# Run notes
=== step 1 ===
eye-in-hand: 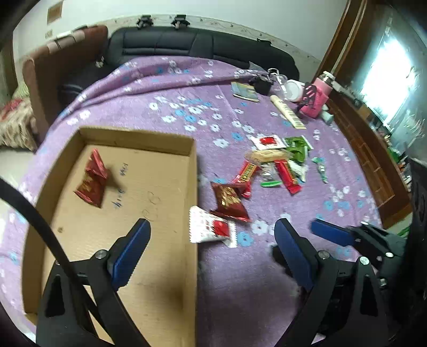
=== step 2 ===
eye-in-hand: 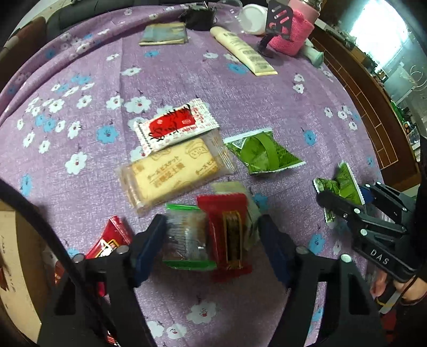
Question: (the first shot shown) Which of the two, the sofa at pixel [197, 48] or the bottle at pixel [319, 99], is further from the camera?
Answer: the sofa

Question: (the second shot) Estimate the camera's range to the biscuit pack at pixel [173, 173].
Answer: approximately 122 mm

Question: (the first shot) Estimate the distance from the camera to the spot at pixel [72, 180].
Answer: approximately 178 mm

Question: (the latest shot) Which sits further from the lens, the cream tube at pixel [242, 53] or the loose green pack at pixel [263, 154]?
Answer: the cream tube

